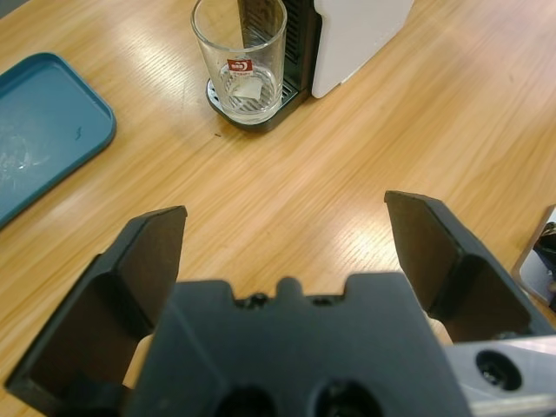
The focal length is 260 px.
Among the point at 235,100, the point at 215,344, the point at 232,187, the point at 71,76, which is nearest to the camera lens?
the point at 215,344

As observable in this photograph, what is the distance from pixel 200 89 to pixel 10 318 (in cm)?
30.0

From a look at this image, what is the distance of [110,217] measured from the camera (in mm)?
258

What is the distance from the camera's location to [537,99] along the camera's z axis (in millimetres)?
320

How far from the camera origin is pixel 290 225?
0.262 metres

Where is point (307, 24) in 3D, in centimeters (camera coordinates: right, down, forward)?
(2.0, -16.5, 21.1)

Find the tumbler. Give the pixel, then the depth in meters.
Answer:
[241,61], 0.196 meters

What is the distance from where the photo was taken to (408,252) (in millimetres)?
100

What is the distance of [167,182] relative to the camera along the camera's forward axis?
0.889ft

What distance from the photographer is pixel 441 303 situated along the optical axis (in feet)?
0.270

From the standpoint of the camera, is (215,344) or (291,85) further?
(291,85)

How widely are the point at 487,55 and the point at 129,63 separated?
0.464 m

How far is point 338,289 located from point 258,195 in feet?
0.407

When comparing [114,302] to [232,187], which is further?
[232,187]

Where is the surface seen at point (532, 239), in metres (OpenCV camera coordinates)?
(0.260, 0.015, 0.265)

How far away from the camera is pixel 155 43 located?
0.321 m

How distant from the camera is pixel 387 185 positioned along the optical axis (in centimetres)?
27.8

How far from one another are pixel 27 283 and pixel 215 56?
0.267 m
